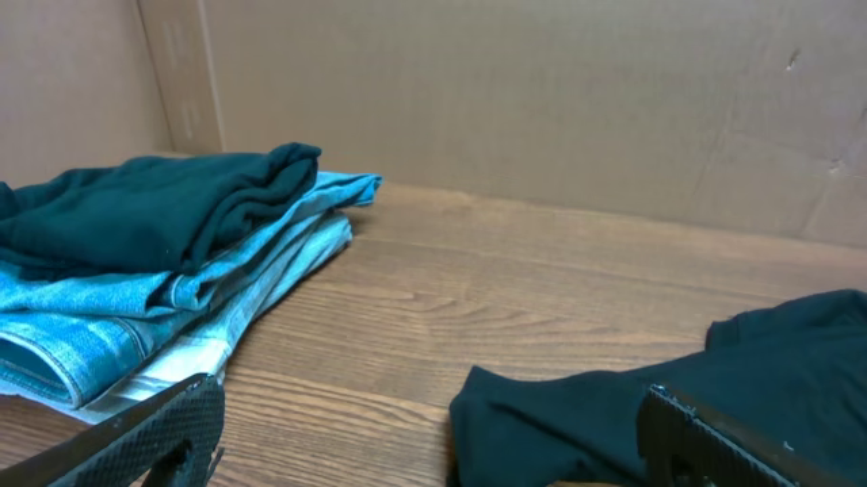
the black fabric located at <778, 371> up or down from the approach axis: down
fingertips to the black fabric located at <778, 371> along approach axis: 7.3 inches
